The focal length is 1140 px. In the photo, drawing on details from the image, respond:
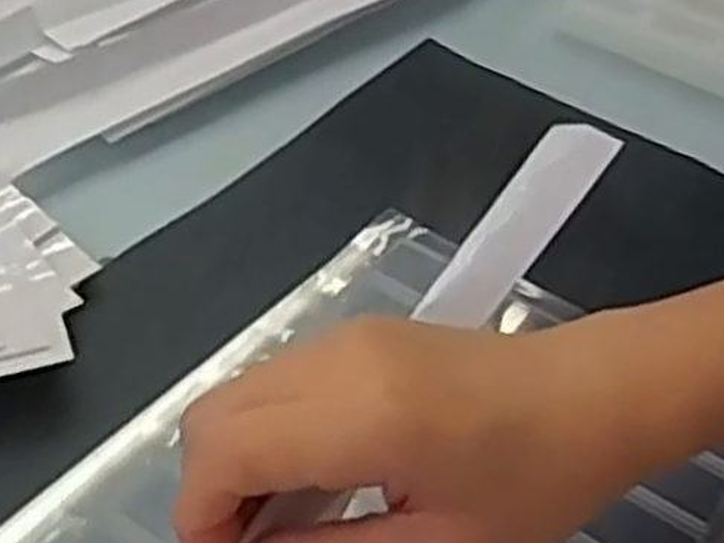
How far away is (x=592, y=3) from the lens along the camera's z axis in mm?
639

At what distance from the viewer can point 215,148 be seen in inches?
21.58

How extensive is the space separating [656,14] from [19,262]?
371mm

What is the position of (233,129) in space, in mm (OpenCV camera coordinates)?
(-63, -69, 560)

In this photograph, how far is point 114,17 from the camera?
0.577m

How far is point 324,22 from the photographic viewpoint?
1.989 ft

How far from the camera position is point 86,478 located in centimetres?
38.0

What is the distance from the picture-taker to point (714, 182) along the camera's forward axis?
1.843 ft

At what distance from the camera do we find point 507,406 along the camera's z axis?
0.950 ft

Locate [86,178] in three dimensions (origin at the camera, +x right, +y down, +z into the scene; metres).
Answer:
(-0.123, -0.042, 0.510)

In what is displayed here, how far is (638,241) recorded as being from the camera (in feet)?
1.778

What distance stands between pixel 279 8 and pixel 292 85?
0.161ft

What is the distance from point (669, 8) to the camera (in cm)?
63.1

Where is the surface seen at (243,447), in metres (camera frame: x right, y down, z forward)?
(-0.029, 0.044, 0.281)
